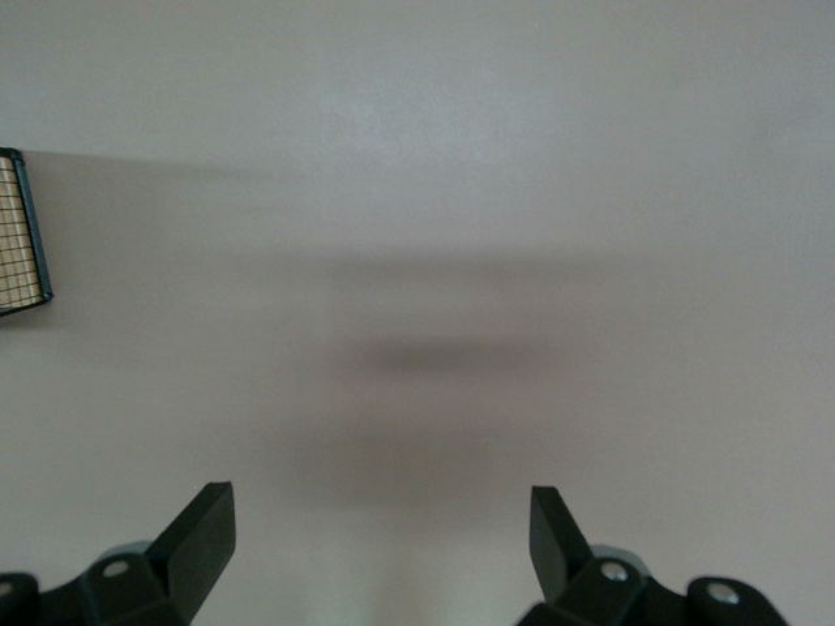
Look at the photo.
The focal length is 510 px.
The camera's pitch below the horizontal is 76°.
